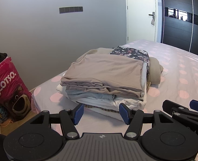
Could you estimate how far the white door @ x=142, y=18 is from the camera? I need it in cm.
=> 186.5 centimeters.
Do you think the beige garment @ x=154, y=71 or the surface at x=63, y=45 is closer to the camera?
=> The beige garment @ x=154, y=71.
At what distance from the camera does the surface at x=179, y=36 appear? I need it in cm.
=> 173.2 centimeters.
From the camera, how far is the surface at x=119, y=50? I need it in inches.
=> 23.8 inches.
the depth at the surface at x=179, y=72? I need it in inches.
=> 22.0 inches.
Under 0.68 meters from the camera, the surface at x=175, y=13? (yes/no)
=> No.
